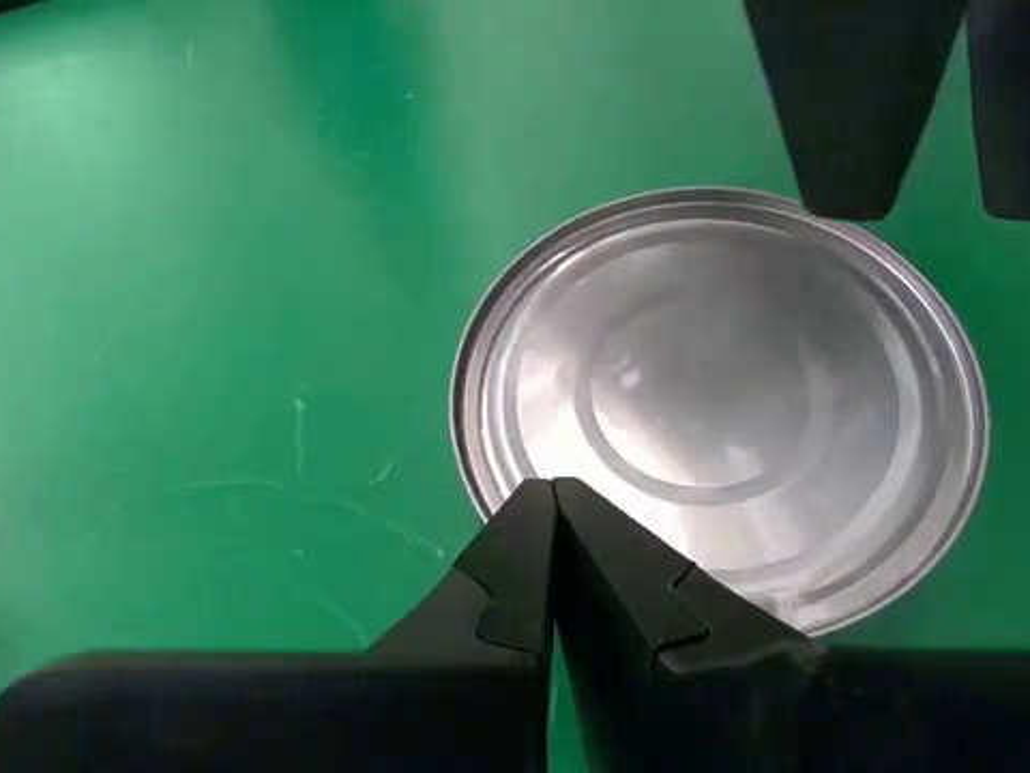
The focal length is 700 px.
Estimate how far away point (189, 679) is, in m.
0.034
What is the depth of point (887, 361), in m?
0.121
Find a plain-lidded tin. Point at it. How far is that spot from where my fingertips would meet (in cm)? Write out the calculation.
Where the fingertips would meet: at (558, 514), depth ≈ 11.0 cm
Plain-lidded tin: at (715, 361), depth ≈ 12.5 cm
Forward = object depth - fingertip depth = 12.5 - 11.0 = 1.5 cm
Right of the fingertips ≈ 3.0 cm
Down from the fingertips ≈ -2.5 cm
Distance = √(forward² + right² + down²) = √(1.5² + 3.0² + (-2.5)²) = 4.2 cm
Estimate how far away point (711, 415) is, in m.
0.123
